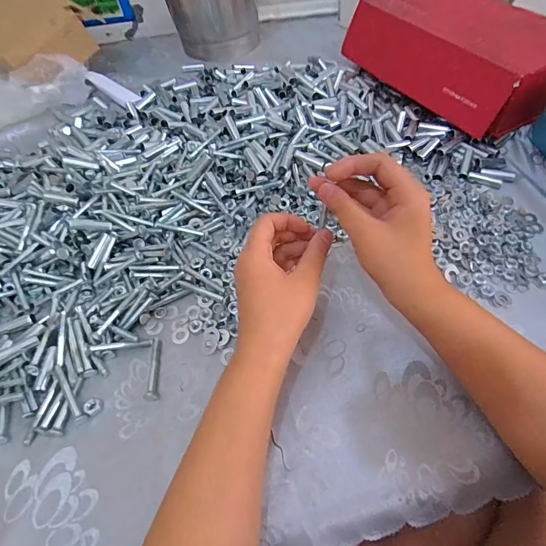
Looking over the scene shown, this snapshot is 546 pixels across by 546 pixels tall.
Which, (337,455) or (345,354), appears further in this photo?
(345,354)

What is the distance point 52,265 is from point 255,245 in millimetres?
266

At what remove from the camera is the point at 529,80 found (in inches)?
16.37

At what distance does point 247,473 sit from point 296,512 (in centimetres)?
5.6

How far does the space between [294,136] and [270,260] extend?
25.3 cm

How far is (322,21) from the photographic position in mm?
756

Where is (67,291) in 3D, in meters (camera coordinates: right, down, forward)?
(-0.207, 0.018, 0.408)

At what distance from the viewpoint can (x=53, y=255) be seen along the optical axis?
40.9cm

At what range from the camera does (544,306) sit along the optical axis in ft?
1.113

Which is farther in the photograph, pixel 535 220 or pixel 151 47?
pixel 151 47

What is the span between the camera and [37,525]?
0.291 m

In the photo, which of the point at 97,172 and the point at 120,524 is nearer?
the point at 120,524

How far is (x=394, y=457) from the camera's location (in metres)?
0.282

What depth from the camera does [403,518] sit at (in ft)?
0.891

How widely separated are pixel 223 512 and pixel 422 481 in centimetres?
14.3

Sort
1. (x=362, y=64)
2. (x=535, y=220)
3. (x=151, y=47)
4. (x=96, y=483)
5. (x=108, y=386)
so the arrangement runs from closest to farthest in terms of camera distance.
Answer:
1. (x=96, y=483)
2. (x=108, y=386)
3. (x=535, y=220)
4. (x=362, y=64)
5. (x=151, y=47)

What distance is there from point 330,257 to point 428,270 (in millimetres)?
147

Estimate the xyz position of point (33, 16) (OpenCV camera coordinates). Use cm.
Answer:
(-36.5, -39.5, 61.1)

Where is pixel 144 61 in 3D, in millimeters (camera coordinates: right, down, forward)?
(-238, -398, 730)

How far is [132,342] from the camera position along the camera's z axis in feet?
1.176

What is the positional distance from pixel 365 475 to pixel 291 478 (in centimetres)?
5.5

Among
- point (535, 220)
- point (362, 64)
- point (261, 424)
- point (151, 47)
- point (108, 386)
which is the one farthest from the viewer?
point (151, 47)

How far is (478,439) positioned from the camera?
0.282 m
